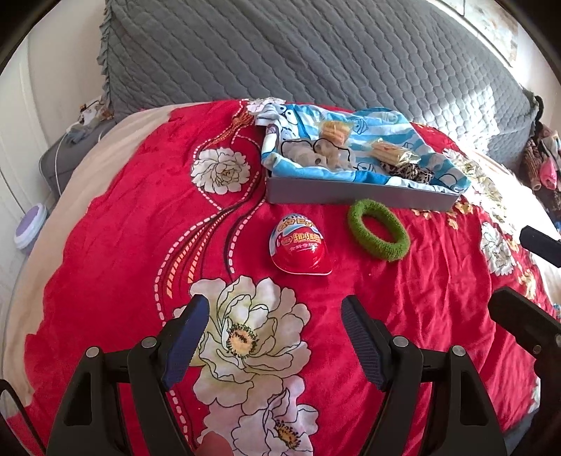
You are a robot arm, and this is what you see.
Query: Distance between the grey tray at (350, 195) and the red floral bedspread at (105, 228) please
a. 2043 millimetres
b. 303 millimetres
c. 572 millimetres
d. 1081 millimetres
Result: b
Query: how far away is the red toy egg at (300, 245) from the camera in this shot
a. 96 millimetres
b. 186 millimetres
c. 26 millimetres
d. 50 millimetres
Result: b
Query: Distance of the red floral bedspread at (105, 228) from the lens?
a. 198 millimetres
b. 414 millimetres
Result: a
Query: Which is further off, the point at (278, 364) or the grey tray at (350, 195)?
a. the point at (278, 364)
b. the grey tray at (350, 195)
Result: b
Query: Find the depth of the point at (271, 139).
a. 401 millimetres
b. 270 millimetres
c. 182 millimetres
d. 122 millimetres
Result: b
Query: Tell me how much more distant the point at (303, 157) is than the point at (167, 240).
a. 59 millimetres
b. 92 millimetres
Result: a
